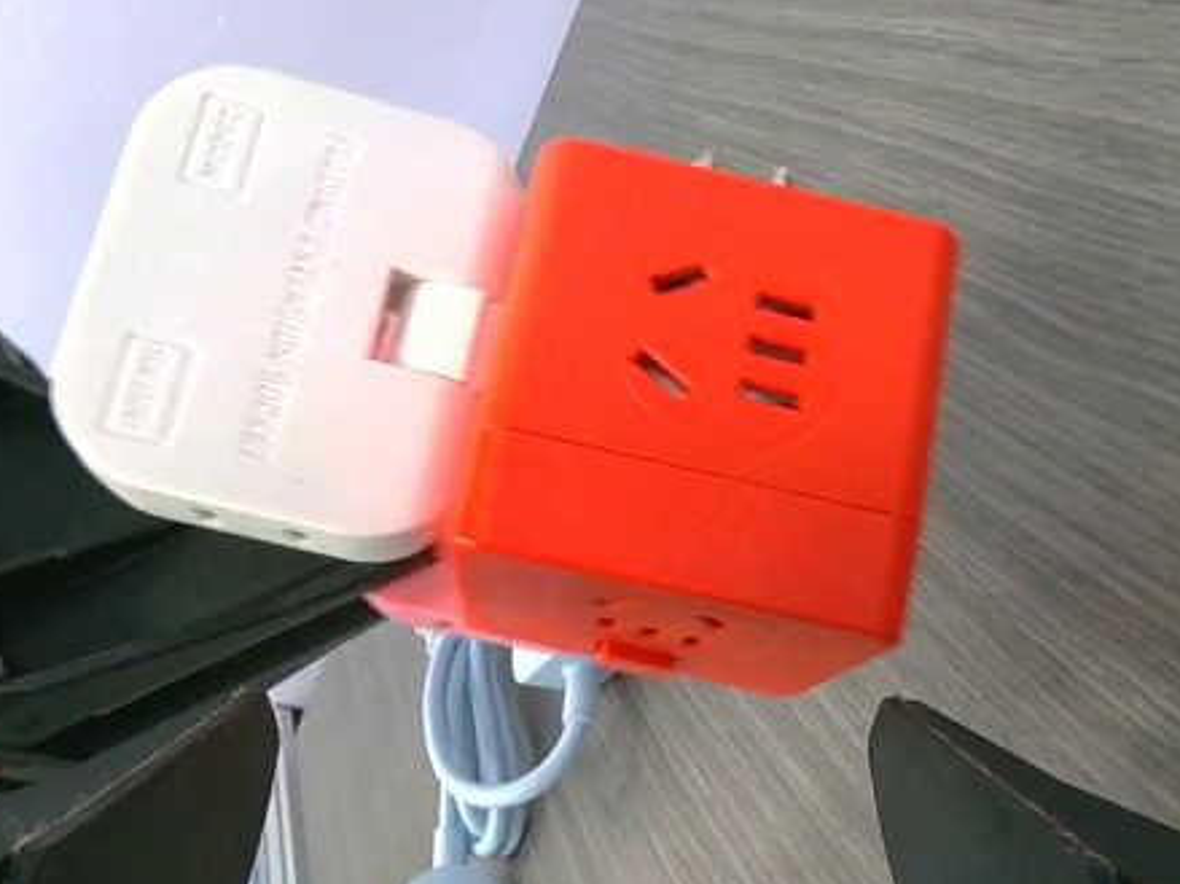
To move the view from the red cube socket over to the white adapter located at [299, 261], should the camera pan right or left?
left

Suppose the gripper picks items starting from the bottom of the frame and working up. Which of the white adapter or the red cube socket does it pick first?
the red cube socket

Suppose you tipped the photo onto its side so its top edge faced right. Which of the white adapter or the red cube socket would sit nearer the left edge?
the red cube socket

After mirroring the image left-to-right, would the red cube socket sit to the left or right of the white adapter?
left

